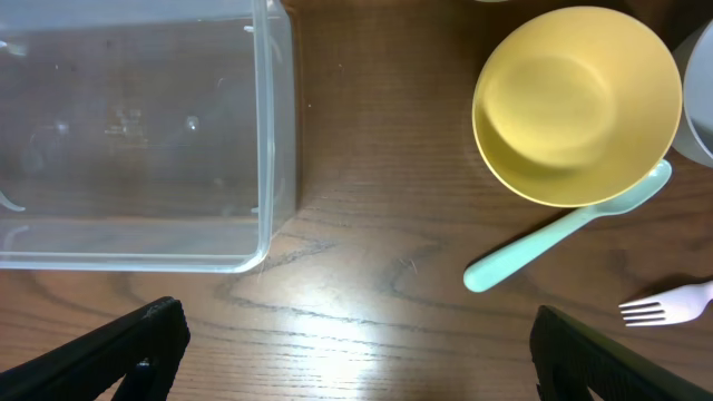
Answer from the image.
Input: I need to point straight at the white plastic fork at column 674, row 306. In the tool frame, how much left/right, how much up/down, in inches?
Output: To line the gripper up with the white plastic fork at column 674, row 306 in its own frame, it should move 9.1 inches right and 4.2 inches down.
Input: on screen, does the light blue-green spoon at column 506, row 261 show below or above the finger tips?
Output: In the image, the light blue-green spoon at column 506, row 261 is above the finger tips.
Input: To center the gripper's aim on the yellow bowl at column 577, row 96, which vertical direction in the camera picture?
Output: For the jaws to point directly at the yellow bowl, the camera frame direction is up.
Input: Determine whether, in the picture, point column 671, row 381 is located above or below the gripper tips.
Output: In the picture, point column 671, row 381 is below the gripper tips.
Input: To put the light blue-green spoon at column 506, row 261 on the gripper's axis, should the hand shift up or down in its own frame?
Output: For pointing at the light blue-green spoon at column 506, row 261, the required vertical shift in the gripper's own frame is down.
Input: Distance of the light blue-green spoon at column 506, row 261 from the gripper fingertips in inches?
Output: The Euclidean distance from the gripper fingertips to the light blue-green spoon at column 506, row 261 is 8.4 inches.
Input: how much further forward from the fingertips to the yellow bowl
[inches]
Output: The approach depth from the fingertips to the yellow bowl is about 7.6 inches.
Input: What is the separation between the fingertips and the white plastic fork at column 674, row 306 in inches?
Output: The white plastic fork at column 674, row 306 is located 11.3 inches from the end effector's fingertips.
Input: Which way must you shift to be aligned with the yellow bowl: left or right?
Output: Relative to my fingers, the yellow bowl is on my right.
